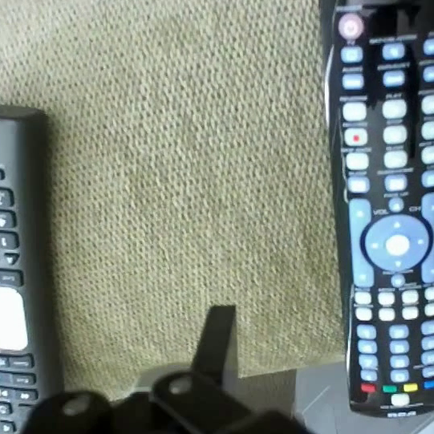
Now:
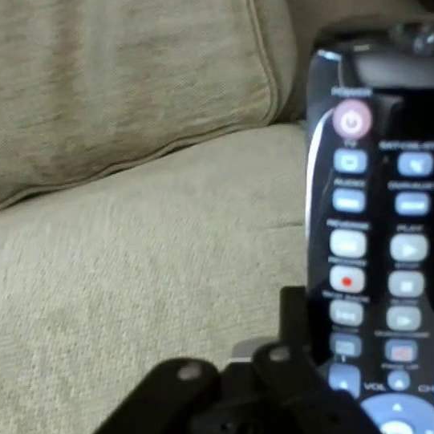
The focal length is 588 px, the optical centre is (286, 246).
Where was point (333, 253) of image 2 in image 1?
moved
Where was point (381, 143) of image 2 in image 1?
moved
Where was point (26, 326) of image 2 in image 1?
[128, 40]
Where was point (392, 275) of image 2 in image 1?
moved
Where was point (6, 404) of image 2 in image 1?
[112, 149]
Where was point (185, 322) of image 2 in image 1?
hidden
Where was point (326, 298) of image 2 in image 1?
moved
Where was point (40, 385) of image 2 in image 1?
[155, 125]
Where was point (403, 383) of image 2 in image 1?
moved
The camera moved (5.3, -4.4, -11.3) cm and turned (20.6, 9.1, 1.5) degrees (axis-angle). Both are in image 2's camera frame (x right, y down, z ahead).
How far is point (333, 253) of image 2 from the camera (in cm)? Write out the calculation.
In image 1: it moved, so can't triangulate
Depth ≈ 14.1 cm
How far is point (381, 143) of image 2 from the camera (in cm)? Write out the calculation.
In image 1: it moved, so can't triangulate
Depth ≈ 12.8 cm
